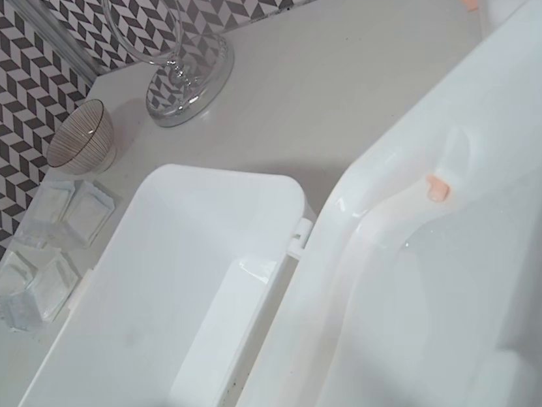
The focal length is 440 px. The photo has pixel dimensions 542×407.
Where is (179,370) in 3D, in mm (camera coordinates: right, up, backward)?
(-81, -140, -368)

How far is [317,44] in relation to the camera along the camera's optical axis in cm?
54.0

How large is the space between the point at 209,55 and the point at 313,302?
1.602 feet

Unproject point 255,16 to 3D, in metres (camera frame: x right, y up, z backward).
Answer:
(-0.026, 0.246, -0.668)

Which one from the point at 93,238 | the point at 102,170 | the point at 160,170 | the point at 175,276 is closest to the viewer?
the point at 160,170

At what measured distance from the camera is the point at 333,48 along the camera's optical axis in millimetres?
522

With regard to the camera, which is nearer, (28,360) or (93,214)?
(28,360)

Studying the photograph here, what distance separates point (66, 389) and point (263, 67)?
1.388ft

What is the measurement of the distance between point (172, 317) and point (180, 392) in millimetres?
62

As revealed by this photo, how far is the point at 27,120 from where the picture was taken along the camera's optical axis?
750 millimetres

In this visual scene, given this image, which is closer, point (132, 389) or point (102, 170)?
point (132, 389)

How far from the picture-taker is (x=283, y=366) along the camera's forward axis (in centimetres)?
19.7

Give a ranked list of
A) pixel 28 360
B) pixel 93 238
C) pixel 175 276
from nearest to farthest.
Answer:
pixel 175 276 → pixel 28 360 → pixel 93 238

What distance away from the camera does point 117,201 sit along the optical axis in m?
0.562

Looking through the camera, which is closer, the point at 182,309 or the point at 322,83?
the point at 182,309

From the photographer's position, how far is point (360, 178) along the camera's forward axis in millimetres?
214

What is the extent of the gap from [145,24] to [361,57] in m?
0.403

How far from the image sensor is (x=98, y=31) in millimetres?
773

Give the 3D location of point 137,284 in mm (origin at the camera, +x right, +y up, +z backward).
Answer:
(-105, -61, -332)

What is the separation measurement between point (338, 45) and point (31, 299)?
0.474 metres

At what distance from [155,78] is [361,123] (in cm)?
34.3

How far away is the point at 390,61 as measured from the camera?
0.468 metres

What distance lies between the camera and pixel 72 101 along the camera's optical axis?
828 mm
